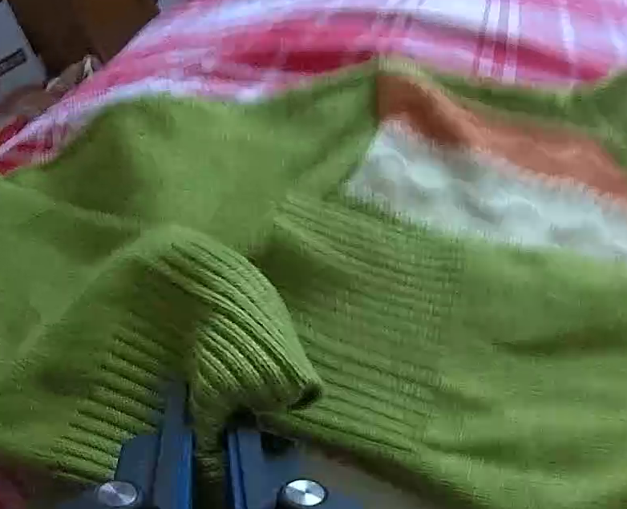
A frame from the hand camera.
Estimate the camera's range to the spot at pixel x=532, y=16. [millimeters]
That's 288mm.

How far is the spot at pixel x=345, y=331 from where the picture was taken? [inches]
I'd say 5.5in.

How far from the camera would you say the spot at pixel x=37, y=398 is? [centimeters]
11.6cm, roughly.

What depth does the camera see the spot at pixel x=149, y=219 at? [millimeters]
I'd estimate 170mm.

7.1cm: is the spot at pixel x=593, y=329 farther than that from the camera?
Yes

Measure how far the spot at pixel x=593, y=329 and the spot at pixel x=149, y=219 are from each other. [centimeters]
It comes to 15.6cm.

